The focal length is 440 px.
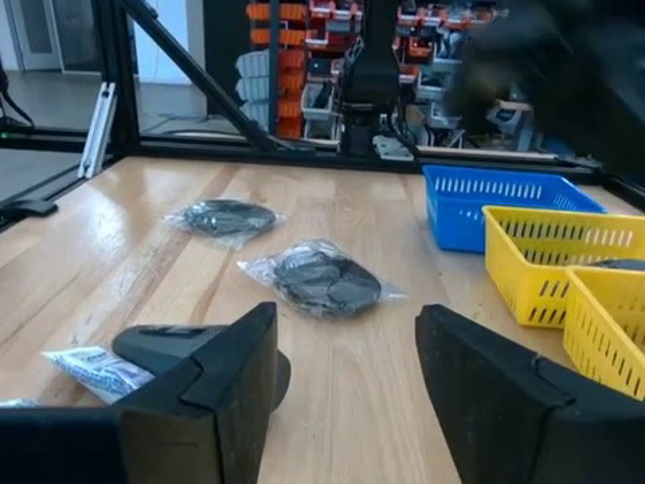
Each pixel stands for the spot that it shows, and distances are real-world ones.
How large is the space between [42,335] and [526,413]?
33.3cm

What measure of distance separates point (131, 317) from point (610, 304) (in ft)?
1.158

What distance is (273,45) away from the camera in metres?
2.187

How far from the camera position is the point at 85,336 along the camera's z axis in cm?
30.3

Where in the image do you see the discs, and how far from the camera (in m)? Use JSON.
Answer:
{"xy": [223, 214], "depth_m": 0.494}

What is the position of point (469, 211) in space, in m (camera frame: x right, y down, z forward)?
(0.150, -0.031, 0.452)

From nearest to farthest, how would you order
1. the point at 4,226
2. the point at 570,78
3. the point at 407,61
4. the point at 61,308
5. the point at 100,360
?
the point at 570,78 → the point at 100,360 → the point at 61,308 → the point at 4,226 → the point at 407,61

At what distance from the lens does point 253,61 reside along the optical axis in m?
2.243

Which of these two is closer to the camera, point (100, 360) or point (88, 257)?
point (100, 360)

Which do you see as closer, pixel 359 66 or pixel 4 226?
pixel 4 226

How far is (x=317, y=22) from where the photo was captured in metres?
2.139

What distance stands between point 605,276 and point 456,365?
28.3cm

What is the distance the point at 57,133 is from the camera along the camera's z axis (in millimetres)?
691

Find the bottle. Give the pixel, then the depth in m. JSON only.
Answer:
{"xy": [161, 342], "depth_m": 0.255}

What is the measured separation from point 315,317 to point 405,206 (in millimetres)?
291

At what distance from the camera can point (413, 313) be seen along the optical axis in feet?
1.189

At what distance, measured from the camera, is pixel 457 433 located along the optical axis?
3.35 inches

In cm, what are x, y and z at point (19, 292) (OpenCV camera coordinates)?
(-25.1, 4.2, 34.7)

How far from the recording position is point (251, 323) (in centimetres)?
9.0
